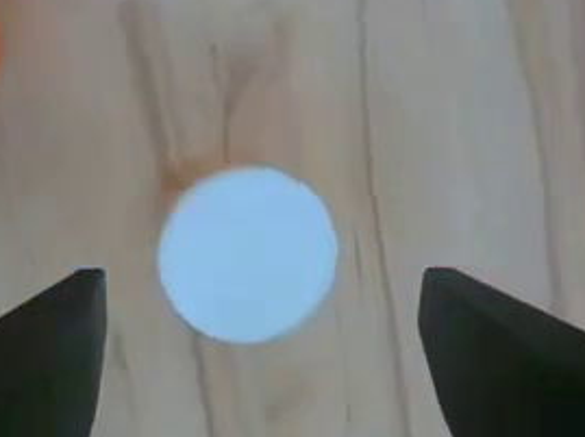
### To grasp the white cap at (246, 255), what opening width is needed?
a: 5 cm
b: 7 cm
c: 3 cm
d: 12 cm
a

